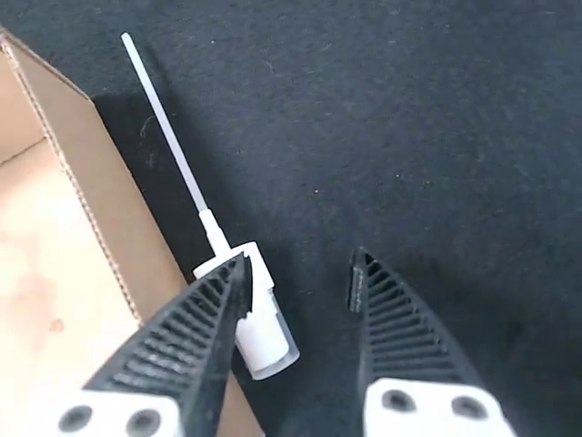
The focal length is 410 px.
Which is farther away in this picture, the spot at (172, 348) or the spot at (52, 198)?
The spot at (52, 198)

Which is the far one, the spot at (97, 47) or the black table located at (436, 119)?
The spot at (97, 47)

Give the depth of the spot at (82, 323) relative to the camera. Give it in millimeters.
Approx. 170 mm

Need depth of the spot at (370, 234) from the camera. Give it in millimeters.
Approx. 163 mm

Give an estimate of the distance between the spot at (370, 234) and the black table located at (436, 119). Give it in millimeters.
Approx. 53 mm

What's the length of the vector from the spot at (97, 47) to the spot at (52, 198) (millimeters)?
Approx. 72 mm

I'd like to know which is nearer the camera: the spot at (135, 350) or the spot at (443, 132).
The spot at (135, 350)

